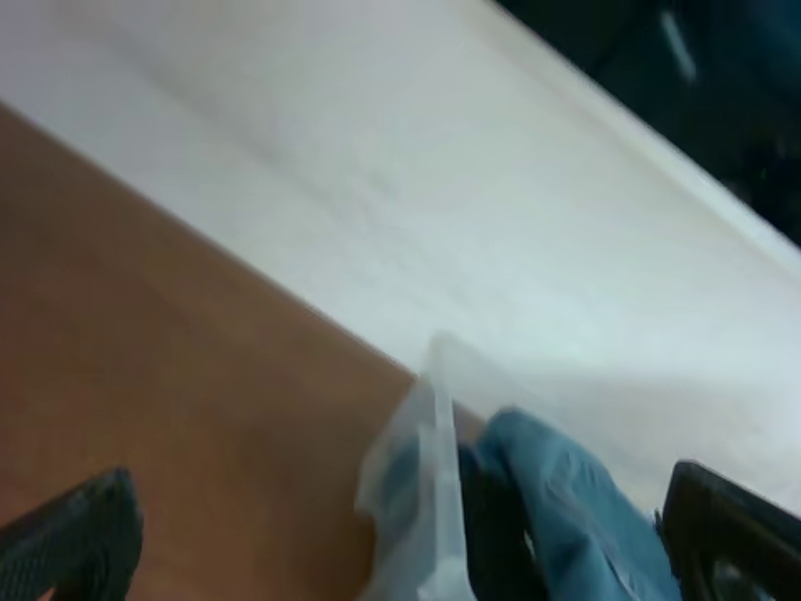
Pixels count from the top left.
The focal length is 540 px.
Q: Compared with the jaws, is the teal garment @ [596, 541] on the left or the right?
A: Right!
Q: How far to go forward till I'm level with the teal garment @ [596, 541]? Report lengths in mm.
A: 129mm along the approach axis.
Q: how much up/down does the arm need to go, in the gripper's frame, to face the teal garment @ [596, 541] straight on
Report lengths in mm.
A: Jog 167mm down.
